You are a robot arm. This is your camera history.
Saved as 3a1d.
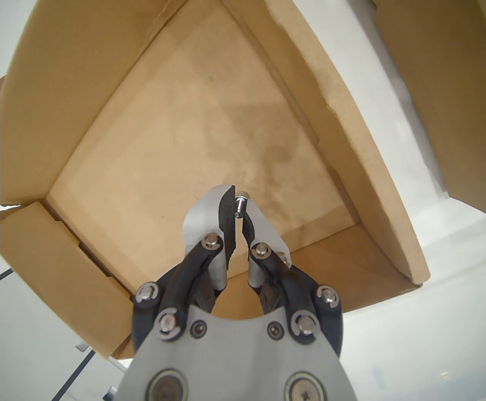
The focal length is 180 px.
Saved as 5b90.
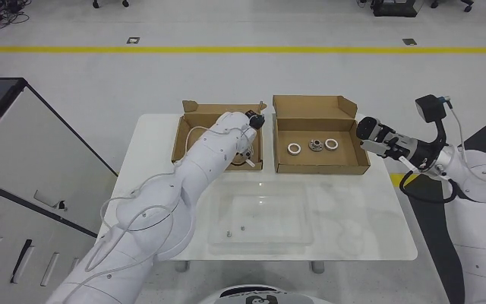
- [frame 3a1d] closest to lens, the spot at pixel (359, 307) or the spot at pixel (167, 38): The spot at pixel (359, 307).
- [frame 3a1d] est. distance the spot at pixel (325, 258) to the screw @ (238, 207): 79 mm.
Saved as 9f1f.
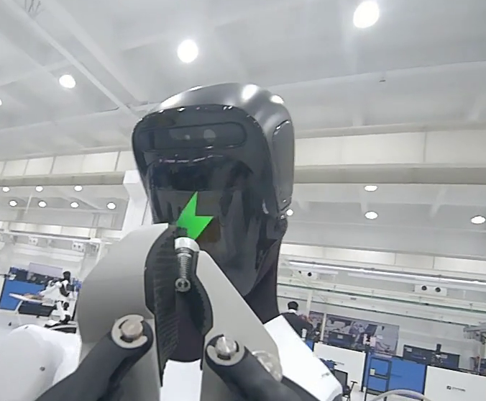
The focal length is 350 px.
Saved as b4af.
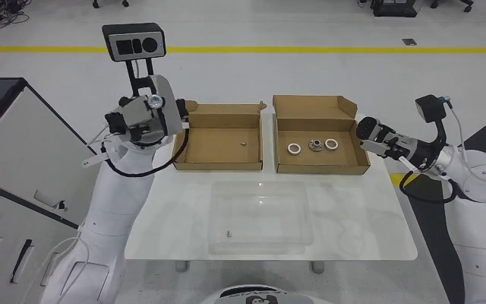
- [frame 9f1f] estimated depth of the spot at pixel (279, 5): 4271 mm.
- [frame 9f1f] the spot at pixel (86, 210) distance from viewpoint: 7141 mm.
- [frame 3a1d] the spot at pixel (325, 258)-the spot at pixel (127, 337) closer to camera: The spot at pixel (325, 258).
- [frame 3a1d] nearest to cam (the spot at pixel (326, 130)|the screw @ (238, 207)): The spot at pixel (326, 130).
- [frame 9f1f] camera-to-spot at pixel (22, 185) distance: 6895 mm.
